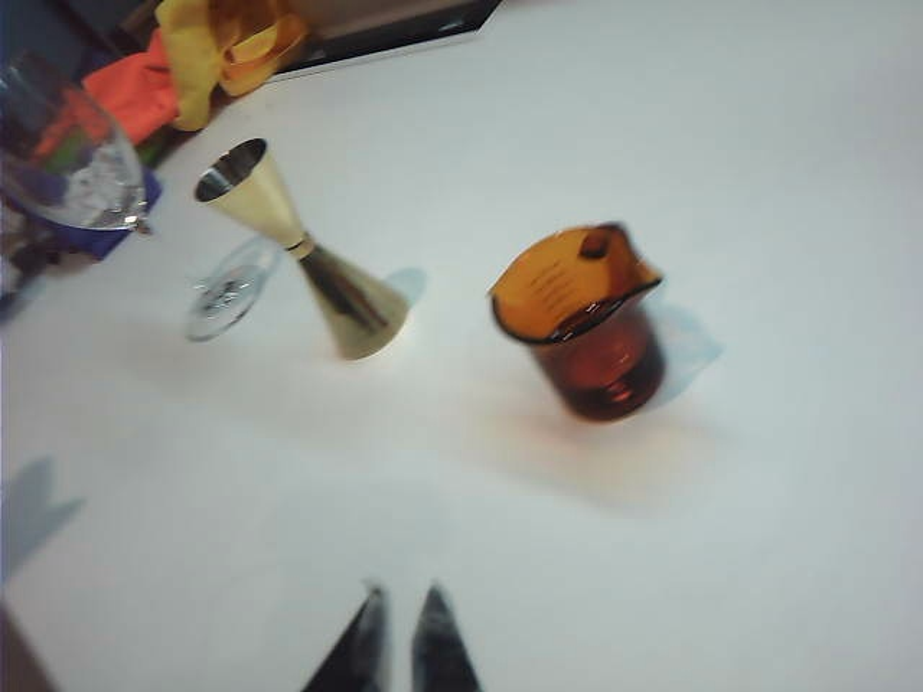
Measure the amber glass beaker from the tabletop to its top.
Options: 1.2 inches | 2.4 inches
2.4 inches
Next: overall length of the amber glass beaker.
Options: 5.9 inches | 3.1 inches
3.1 inches
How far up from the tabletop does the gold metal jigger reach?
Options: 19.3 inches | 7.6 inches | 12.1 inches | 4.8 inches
4.8 inches
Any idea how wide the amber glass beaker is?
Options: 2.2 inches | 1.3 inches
2.2 inches
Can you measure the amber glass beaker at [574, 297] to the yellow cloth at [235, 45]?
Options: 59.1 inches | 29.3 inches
29.3 inches
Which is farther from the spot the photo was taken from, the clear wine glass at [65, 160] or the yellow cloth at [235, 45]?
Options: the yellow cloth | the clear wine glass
the yellow cloth
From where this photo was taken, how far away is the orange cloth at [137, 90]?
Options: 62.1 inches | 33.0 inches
33.0 inches
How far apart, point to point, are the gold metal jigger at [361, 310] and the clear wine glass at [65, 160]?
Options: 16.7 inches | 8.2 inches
8.2 inches
